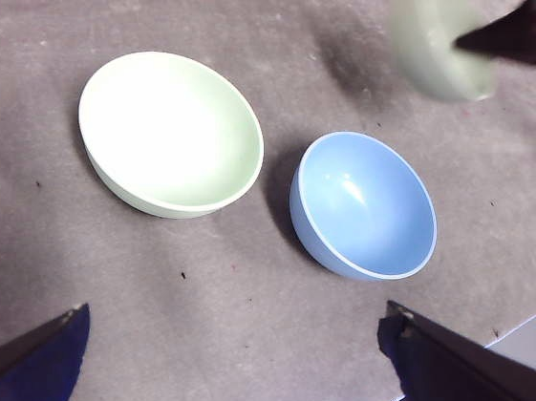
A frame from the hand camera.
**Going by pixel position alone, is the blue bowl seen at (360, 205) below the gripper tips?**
no

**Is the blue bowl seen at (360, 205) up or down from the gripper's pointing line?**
down

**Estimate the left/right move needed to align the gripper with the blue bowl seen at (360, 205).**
right by 117 millimetres

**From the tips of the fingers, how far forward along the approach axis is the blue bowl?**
295 millimetres

